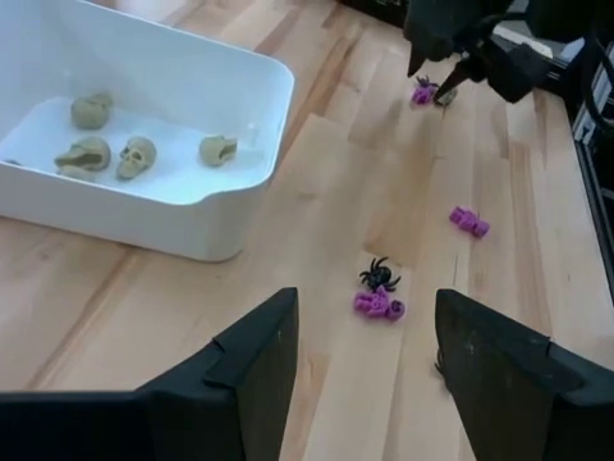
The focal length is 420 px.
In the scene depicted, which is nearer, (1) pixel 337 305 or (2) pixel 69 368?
(2) pixel 69 368

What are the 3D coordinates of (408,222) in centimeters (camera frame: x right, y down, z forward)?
(8.7, -0.7, 35.0)

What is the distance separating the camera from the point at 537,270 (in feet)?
1.15

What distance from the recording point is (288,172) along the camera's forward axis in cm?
35.2

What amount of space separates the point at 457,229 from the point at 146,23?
11.41 inches

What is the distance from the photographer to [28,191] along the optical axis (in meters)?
0.24

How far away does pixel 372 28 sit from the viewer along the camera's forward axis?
0.56m

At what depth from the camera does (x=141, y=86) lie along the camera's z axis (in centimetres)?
32.7

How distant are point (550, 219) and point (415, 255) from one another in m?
0.18

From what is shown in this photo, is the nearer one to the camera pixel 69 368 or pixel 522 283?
pixel 69 368

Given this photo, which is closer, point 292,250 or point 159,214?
point 159,214

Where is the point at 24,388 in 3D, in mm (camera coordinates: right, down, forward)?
(-140, 78, 211)

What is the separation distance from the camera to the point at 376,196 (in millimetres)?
360

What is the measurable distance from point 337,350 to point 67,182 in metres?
0.18

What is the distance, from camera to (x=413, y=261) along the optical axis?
32.3 centimetres

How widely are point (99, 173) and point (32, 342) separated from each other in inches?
4.80

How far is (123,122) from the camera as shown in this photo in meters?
0.33

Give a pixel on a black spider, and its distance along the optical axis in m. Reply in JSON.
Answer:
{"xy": [379, 273], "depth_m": 0.300}
